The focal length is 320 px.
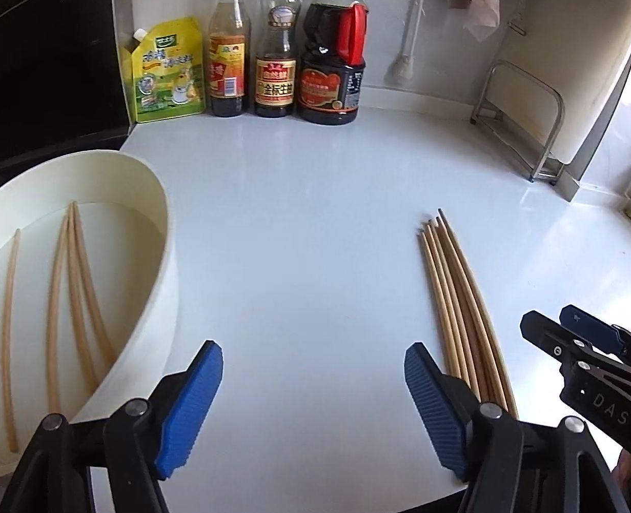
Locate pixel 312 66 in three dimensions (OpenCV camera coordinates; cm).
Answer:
(-0.4, -27.9, 40.1)

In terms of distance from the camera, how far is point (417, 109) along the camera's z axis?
554mm

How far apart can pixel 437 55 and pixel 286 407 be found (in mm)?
615

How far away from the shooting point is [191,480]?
0.147m

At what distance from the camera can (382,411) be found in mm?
192

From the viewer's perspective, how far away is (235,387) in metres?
0.194

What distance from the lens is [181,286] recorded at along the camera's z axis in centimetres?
24.4

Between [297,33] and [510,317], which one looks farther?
[297,33]

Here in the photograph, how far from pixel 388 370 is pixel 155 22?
58.4 cm

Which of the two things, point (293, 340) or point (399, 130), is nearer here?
point (293, 340)

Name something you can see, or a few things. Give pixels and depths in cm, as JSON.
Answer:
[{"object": "white table", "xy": [305, 208], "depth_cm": 32.3}, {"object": "metal rack", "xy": [559, 123], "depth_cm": 35.1}, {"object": "green pouch", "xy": [167, 70], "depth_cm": 41.1}, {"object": "white tub", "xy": [151, 208], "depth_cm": 24.1}]

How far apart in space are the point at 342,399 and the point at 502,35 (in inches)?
27.48

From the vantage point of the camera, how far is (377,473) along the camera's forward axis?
163 mm

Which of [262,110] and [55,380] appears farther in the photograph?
[262,110]

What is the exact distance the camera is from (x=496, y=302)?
0.868 feet

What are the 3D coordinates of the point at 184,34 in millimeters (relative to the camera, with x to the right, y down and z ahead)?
(-212, -365, 386)

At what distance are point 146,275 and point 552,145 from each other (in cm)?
58.1

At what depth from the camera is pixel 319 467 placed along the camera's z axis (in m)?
0.164
